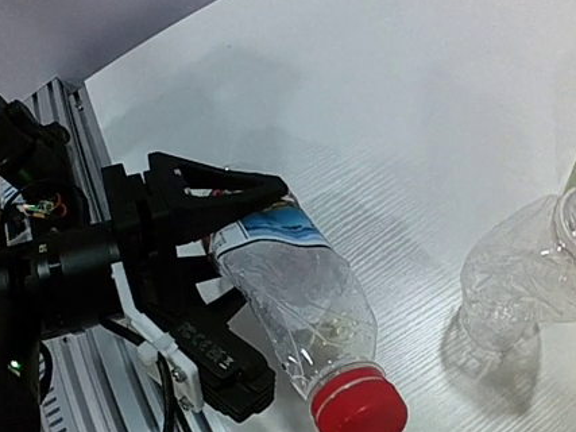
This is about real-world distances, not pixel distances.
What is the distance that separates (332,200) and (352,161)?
44 millimetres

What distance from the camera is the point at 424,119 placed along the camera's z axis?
42.7 centimetres

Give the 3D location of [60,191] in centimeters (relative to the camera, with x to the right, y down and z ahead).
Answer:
(-25.2, -2.9, 47.2)

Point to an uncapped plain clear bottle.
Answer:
(540, 273)

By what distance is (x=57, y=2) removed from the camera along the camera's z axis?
55.5cm

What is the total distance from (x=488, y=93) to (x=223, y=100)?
0.933ft

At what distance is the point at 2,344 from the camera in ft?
0.517

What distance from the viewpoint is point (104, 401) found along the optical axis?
0.370 metres

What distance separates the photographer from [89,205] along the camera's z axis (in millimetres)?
476

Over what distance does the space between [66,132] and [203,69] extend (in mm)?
186

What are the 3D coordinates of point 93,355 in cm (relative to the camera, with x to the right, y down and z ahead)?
(-18.1, 13.0, 39.5)

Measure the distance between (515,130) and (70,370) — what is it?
1.565ft

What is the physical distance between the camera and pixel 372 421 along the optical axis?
0.149 meters

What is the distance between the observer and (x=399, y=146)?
42.0 cm

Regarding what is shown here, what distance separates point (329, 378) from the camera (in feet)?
0.531

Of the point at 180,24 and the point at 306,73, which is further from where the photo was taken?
the point at 180,24

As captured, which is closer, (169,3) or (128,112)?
(128,112)

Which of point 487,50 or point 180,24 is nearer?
point 487,50
